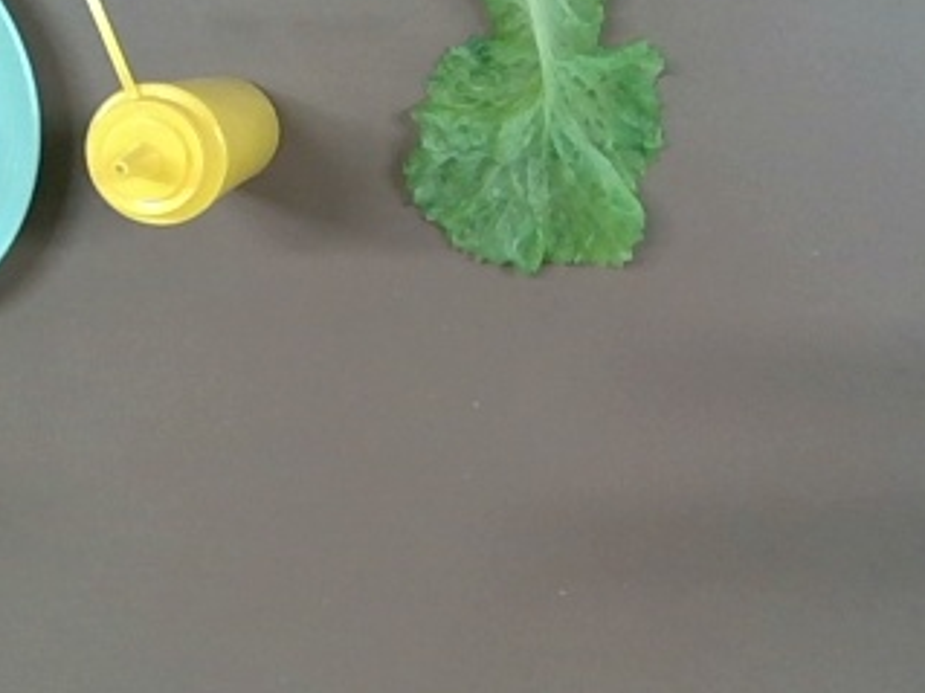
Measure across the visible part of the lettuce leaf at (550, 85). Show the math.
Actual span ~ 9.9 cm
Edges: (448, 55), (659, 118)
Apparent span = sqrt((659 - 448)**2 + (118 - 55)**2) = 220 px
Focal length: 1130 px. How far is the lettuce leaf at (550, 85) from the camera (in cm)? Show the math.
Distance = focal length * actual span / apparent span = 1130 * 9.9 / 220 = 50.9 cm
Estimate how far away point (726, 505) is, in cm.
56.2
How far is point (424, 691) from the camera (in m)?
0.585
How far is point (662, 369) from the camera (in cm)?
54.3
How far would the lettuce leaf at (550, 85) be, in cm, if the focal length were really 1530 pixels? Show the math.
Distance = focal length * actual span / apparent span = 1530 * 9.9 / 220 = 68.8 cm
